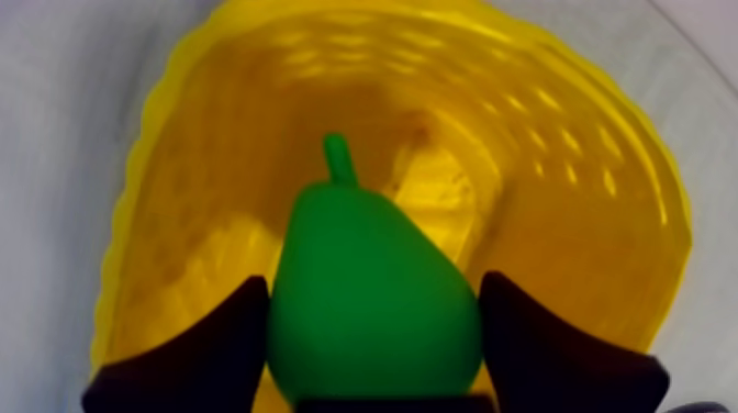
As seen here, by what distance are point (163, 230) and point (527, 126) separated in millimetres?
151

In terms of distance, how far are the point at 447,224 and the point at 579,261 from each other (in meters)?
0.072

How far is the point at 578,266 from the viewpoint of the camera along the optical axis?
6.62 inches

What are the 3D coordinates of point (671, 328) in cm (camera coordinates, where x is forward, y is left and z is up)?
(25.5, -23.2, -9.1)

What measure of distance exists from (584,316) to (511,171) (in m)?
0.081

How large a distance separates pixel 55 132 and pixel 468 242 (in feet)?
0.804

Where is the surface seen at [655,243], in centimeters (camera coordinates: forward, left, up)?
(13.6, -11.0, -1.3)

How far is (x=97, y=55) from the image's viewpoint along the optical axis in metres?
0.190

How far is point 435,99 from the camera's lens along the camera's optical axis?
186mm

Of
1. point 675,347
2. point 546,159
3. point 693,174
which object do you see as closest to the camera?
point 546,159

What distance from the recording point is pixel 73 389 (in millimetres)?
231

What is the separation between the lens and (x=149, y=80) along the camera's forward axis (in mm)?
196

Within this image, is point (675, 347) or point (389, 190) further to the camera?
point (675, 347)

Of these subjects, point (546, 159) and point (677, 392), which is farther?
point (677, 392)

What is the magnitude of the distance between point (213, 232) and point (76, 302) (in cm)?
13.6

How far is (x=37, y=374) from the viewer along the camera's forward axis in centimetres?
22.7

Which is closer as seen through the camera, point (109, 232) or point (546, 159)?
point (546, 159)

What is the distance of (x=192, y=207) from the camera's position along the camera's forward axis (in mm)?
153

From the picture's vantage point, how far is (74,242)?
0.210m

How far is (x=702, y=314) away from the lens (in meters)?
0.255

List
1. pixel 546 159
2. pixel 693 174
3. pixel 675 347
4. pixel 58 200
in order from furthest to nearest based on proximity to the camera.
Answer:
pixel 675 347 > pixel 693 174 > pixel 58 200 > pixel 546 159

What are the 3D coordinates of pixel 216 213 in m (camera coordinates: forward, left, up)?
(0.172, 0.064, -0.002)

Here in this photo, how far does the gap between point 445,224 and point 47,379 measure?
300 millimetres
